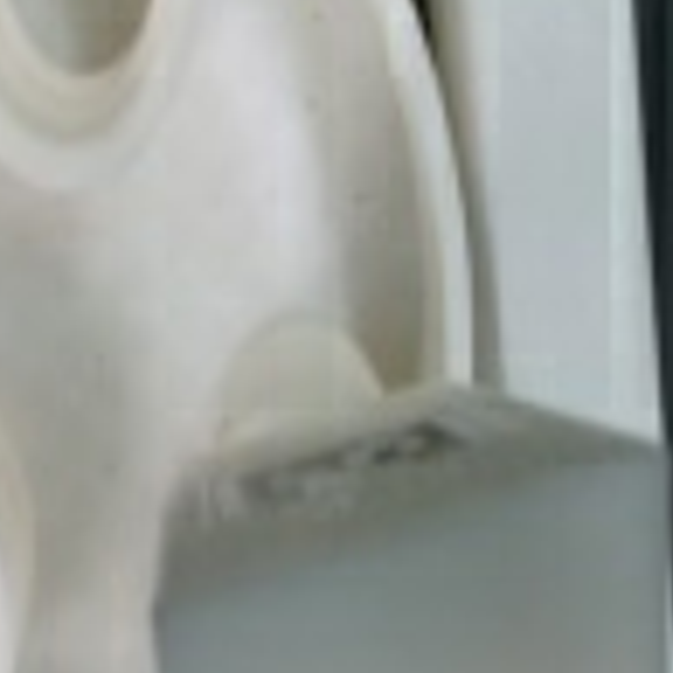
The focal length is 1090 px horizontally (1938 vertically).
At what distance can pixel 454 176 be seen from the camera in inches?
5.68

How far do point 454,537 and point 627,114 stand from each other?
0.264 feet

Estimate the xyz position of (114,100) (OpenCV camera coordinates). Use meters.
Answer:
(-0.028, -0.017, 0.140)

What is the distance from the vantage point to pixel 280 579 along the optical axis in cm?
7.1

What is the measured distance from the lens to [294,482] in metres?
0.10

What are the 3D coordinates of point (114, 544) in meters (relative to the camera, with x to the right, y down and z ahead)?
(-0.034, 0.018, 0.166)

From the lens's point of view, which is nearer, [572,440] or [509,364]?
[572,440]

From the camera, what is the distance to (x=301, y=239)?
0.534 ft

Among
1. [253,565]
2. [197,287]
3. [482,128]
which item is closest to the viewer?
[253,565]

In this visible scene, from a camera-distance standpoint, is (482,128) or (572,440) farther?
(482,128)

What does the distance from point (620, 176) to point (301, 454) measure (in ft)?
0.18

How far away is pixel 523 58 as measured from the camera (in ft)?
0.46

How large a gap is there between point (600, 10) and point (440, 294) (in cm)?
2.8

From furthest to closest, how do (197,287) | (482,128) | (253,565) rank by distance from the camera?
1. (197,287)
2. (482,128)
3. (253,565)

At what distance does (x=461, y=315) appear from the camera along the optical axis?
144mm

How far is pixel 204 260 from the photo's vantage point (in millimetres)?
162

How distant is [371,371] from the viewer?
6.39 inches

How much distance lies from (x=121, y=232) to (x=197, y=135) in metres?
0.01

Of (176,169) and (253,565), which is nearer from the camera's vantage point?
(253,565)

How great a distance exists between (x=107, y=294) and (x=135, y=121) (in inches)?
1.12

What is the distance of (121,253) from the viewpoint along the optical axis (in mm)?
161

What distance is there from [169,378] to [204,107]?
0.077ft

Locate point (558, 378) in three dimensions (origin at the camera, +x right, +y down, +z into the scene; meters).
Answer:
(0.030, 0.003, 0.147)
